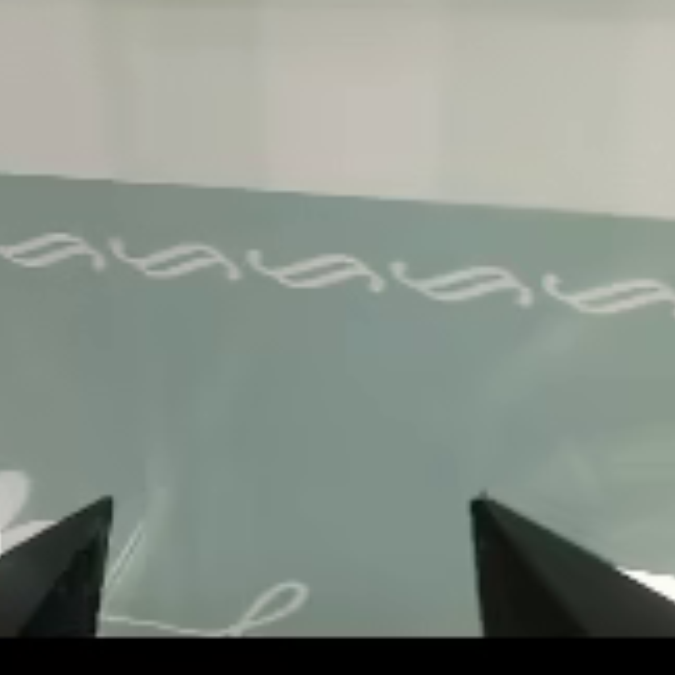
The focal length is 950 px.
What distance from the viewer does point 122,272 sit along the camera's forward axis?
0.834 ft

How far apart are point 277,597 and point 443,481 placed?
0.07 metres

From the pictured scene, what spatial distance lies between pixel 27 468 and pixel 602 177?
0.18 m

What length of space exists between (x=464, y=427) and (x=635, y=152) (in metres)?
0.08

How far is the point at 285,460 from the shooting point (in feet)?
0.89

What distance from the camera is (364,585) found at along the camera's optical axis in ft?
0.93

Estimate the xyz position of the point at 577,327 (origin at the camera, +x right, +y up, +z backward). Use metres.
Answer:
(0.061, 0.003, -0.246)

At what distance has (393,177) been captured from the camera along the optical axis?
23.6 centimetres

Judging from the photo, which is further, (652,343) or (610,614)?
(652,343)

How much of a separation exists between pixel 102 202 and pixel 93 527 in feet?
0.33

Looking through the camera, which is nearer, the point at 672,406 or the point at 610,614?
the point at 610,614

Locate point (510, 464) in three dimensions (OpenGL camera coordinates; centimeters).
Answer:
(4.7, -3.5, -26.3)

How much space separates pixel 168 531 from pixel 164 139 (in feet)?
0.39

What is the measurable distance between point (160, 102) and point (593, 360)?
5.02 inches

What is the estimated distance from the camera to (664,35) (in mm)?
217

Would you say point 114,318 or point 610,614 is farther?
point 114,318

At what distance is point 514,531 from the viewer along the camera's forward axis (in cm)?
17.7

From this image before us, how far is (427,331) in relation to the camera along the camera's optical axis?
0.822 feet

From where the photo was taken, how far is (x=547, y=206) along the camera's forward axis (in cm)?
23.5

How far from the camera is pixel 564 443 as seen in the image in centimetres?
25.8

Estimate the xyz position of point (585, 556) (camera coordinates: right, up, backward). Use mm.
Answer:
(42, -37, -166)
